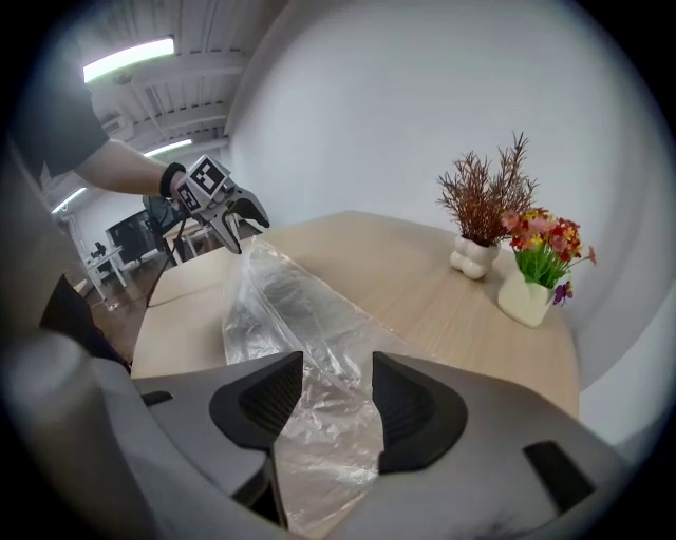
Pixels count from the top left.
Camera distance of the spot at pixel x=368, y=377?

approx. 6.6 inches

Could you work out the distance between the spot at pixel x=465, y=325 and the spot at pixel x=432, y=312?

approx. 2.3 inches

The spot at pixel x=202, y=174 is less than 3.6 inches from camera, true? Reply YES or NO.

NO

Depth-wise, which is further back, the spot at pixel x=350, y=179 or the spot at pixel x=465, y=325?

the spot at pixel x=350, y=179

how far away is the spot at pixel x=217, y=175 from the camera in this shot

approx. 8.9 inches

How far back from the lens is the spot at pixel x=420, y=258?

approx. 15.7 inches

